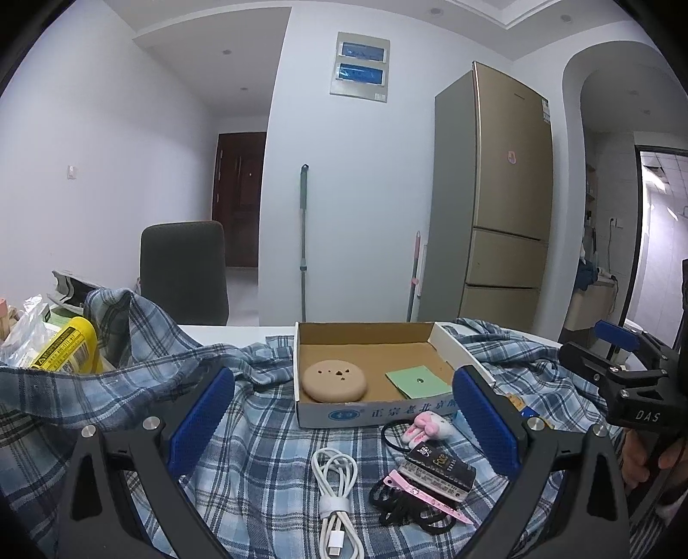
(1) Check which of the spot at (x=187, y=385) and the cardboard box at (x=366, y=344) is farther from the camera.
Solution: The cardboard box at (x=366, y=344)
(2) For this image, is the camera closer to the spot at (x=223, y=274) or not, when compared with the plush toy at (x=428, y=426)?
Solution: No
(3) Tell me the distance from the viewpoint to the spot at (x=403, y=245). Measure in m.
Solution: Roughly 1.489 meters
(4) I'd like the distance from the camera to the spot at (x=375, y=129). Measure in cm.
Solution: Roughly 127.9 centimeters
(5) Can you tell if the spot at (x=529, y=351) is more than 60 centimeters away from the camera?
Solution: No
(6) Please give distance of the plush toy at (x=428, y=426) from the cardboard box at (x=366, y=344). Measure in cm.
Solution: Roughly 21.4 centimeters
